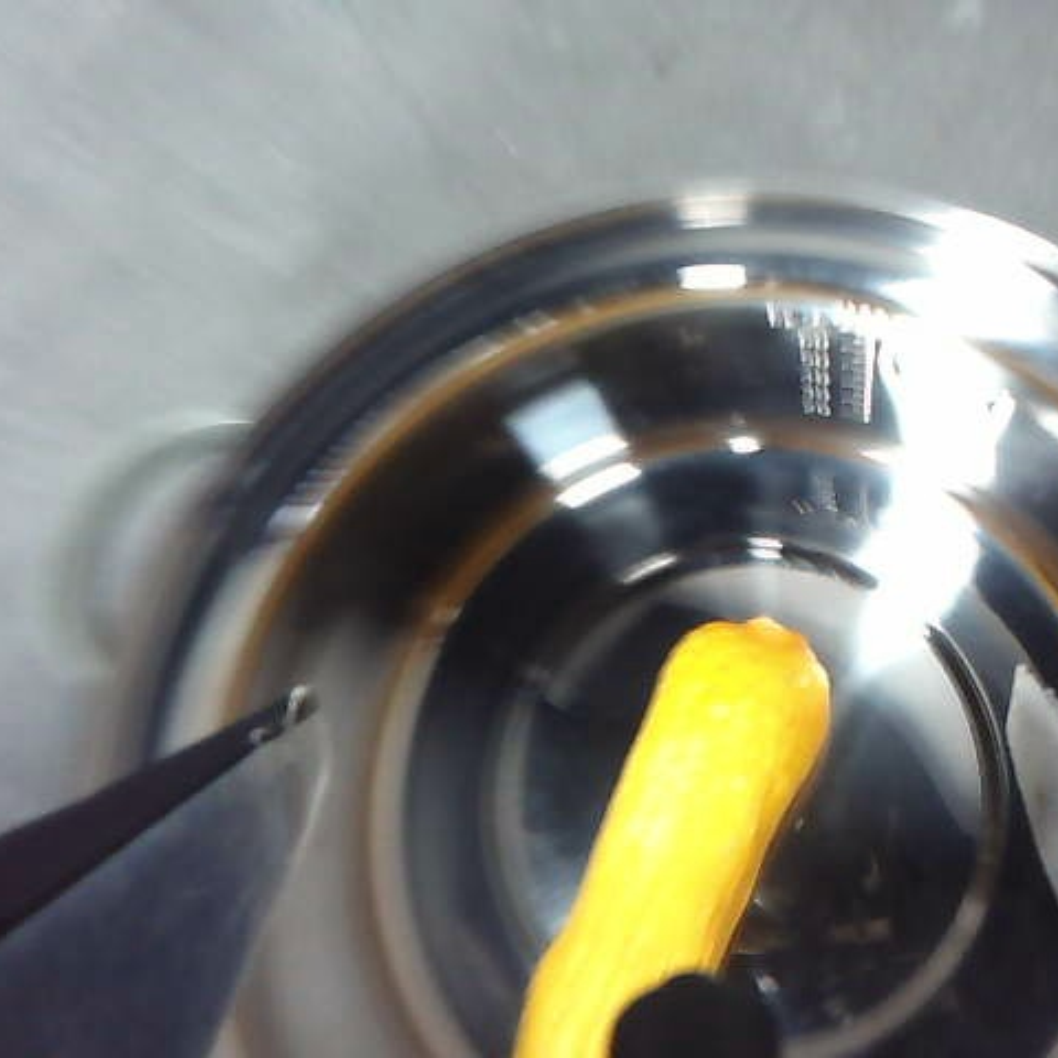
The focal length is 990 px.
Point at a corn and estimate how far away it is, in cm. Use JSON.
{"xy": [693, 827], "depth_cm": 21.0}
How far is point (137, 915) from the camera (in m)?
0.090
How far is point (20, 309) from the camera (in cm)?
40.4
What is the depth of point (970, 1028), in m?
0.229
